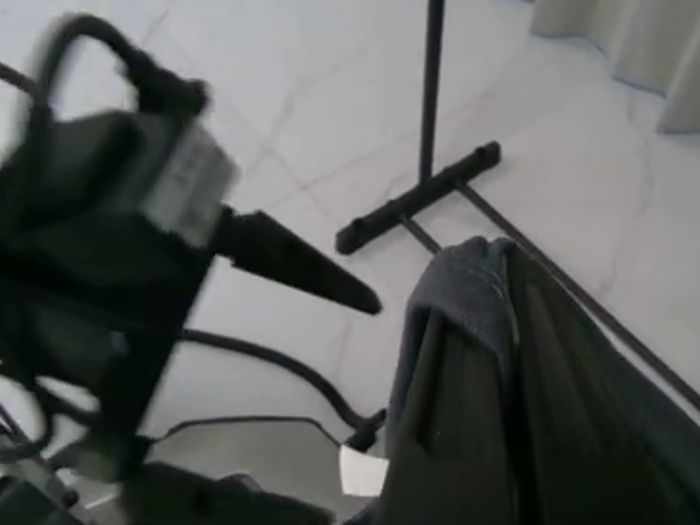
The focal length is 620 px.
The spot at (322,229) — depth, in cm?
around 119.7 centimeters
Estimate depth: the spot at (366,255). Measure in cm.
around 115.6 centimeters
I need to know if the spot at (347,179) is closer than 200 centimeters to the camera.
yes
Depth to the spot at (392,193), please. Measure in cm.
around 124.2 centimeters
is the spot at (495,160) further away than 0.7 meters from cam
yes
